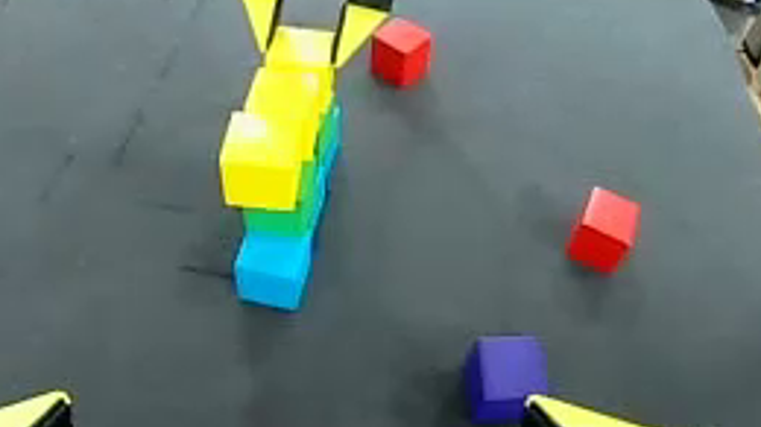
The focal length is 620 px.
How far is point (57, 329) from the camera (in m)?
0.295
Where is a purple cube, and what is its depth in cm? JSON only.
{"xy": [504, 372], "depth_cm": 24.7}
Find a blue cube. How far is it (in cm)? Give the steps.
Position in the image: (276, 261)
Edges: (235, 269), (308, 272)
Span in pixels = √((308 − 235)² + (272 − 269)²) = 73 px
Real span ≈ 3.4 cm
Depth = focal length × real span / span in pixels = 620 × 3.4 / 73 = 28.9 cm
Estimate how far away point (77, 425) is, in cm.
26.1
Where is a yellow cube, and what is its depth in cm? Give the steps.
Position in the image: (256, 150)
Edges: (260, 118), (260, 209)
Span in pixels = 209 − 118 = 91 px
Real span ≈ 3.8 cm
Depth = focal length × real span / span in pixels = 620 × 3.8 / 91 = 25.9 cm
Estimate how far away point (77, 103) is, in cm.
40.7
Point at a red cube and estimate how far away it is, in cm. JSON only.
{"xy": [601, 241], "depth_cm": 29.8}
